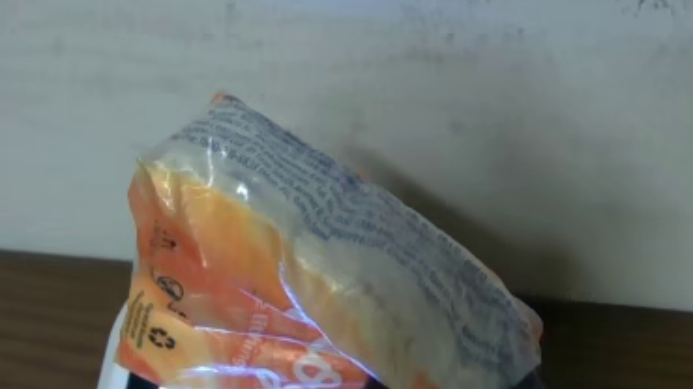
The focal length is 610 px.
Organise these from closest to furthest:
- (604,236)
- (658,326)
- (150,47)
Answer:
(150,47)
(604,236)
(658,326)

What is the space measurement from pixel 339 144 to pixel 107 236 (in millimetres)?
103

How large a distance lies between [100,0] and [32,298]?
142 mm

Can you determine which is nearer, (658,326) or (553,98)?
(553,98)

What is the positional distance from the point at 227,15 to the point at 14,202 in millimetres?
120

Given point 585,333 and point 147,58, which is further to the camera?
point 585,333

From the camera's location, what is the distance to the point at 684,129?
14.4cm

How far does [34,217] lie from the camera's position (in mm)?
227

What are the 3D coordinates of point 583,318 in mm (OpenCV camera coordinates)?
(90, 47, 220)

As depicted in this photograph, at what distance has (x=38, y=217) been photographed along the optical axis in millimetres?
226

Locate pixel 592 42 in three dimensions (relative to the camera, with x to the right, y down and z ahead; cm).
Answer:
(5.6, -3.5, 13.2)

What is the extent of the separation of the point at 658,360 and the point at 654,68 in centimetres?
12.3

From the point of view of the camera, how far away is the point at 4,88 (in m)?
0.180

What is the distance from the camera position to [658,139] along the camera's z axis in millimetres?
148

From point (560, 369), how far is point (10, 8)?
196 mm

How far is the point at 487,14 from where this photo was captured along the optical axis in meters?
0.132

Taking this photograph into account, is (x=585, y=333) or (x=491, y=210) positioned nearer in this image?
(x=491, y=210)

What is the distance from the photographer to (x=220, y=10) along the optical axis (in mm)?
147

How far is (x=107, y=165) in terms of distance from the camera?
198 mm

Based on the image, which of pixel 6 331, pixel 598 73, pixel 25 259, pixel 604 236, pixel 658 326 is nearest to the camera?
pixel 598 73

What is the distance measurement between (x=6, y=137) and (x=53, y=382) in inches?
3.40

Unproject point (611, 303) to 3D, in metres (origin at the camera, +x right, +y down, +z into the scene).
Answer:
(0.103, 0.043, 0.223)

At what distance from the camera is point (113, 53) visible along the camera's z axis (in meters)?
0.163
